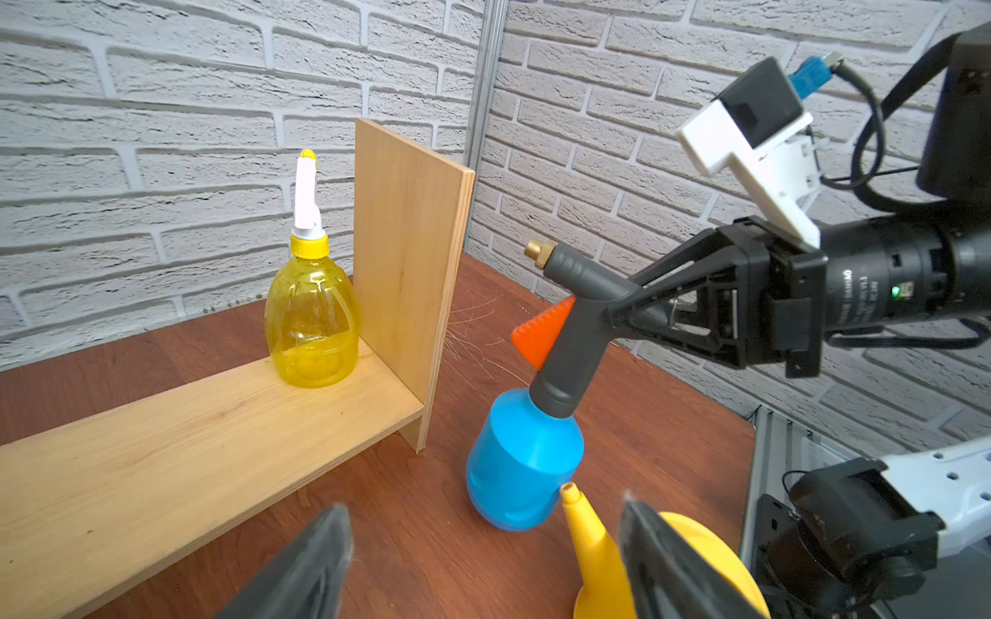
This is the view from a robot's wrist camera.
(1) To push the blue pressure sprayer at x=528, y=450 closer to the yellow spray bottle at x=311, y=306, which way in the camera image should the gripper shove it, left or right?
Solution: left
(2) If y increases upward from the bottom of the image, is the y of the blue pressure sprayer minus the y of the yellow spray bottle at x=311, y=306 positive or negative?
Solution: negative
(3) Which direction, right or left, in the image should the blue pressure sprayer be carried to place it onto the yellow spray bottle at x=311, y=306?
Solution: left
